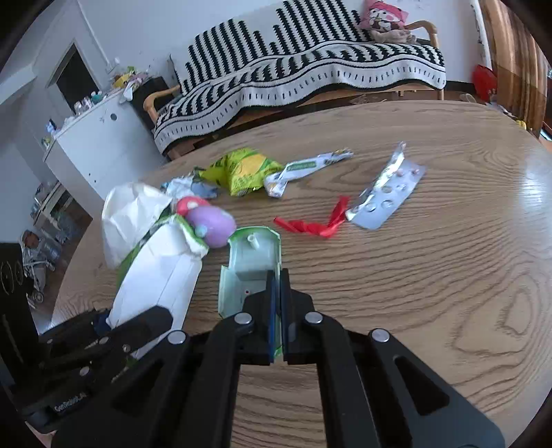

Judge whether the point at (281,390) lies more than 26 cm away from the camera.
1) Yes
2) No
2

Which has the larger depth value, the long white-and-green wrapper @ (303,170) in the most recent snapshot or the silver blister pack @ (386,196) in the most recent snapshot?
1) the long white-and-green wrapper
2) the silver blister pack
1

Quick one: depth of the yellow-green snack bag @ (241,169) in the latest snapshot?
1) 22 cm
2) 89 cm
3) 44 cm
1

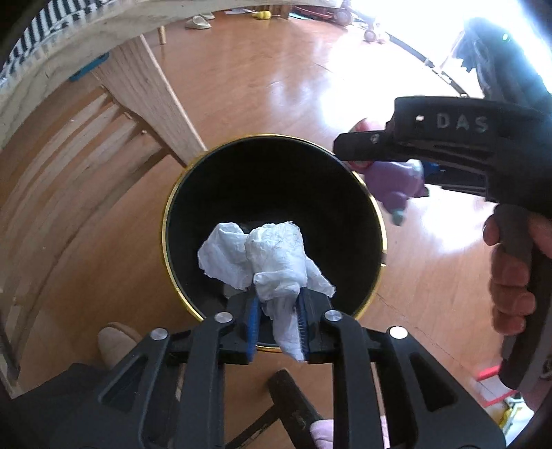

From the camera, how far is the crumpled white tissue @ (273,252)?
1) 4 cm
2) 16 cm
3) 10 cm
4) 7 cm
3

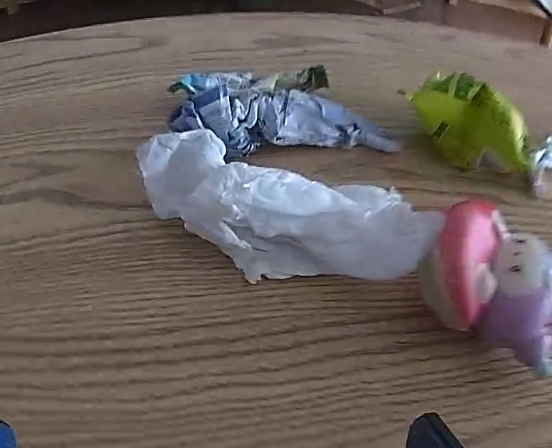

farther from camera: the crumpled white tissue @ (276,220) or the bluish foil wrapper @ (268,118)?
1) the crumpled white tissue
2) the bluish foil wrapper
2

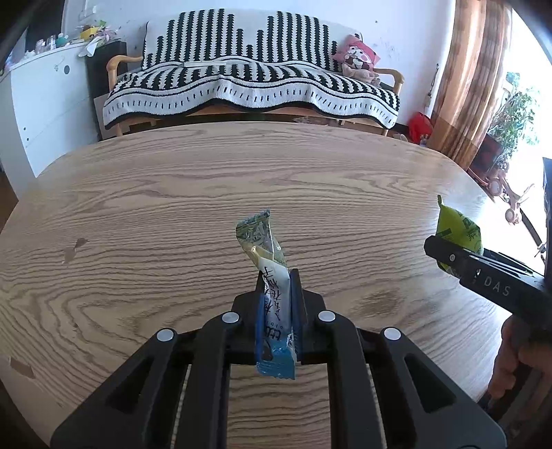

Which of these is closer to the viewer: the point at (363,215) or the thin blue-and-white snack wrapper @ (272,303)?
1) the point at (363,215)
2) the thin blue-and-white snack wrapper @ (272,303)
2

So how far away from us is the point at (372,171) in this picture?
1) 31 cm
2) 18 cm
1

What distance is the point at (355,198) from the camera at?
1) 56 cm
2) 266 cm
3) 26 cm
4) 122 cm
3

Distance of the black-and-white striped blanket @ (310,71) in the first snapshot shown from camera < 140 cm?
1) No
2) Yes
2

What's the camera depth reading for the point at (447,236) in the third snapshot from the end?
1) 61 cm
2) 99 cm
1

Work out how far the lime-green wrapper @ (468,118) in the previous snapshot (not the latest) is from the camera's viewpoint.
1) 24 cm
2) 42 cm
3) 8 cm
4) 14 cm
1

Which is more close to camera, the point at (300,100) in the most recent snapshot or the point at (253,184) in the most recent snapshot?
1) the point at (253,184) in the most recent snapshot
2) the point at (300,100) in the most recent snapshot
1

